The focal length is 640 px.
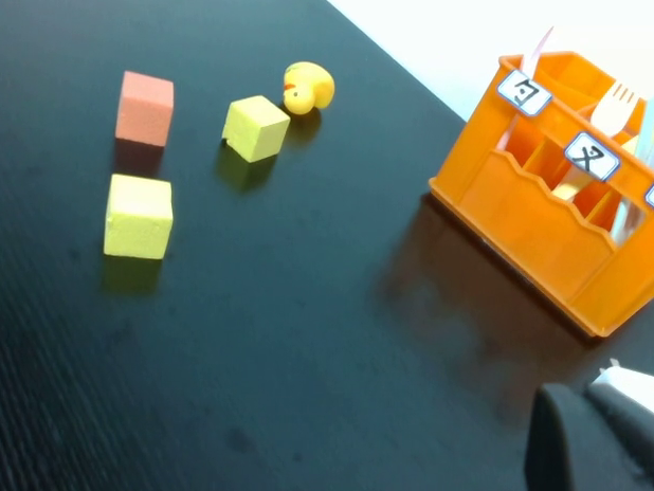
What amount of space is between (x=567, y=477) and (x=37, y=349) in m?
0.300

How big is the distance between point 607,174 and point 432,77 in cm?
33.7

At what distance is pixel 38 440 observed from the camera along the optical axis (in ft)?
0.973

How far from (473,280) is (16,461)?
0.345 meters

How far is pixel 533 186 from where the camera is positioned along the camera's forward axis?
0.514m

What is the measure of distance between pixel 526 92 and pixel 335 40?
0.301 meters

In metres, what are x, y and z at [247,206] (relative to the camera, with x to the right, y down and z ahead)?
(-0.058, -0.028, 0.468)

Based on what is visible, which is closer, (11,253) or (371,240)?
(11,253)

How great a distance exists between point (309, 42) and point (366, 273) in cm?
33.8

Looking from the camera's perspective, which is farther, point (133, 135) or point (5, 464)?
point (133, 135)

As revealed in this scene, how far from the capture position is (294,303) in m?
0.418

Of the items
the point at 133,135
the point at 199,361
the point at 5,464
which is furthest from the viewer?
the point at 133,135

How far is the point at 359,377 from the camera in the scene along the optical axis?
1.292 feet

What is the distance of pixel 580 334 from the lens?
1.671 feet

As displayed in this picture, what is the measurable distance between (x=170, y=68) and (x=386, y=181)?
210 millimetres

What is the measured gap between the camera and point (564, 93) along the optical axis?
584 mm

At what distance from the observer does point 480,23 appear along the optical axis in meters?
0.702

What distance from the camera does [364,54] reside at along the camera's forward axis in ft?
2.401

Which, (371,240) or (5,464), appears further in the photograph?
(371,240)

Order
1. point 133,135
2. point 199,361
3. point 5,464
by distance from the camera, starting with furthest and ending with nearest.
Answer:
point 133,135, point 199,361, point 5,464

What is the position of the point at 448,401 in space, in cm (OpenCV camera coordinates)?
(7.7, 9.9, 40.6)

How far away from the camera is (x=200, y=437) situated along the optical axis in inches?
12.87

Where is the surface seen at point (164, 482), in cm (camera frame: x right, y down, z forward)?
(-7.7, 11.2, 30.4)
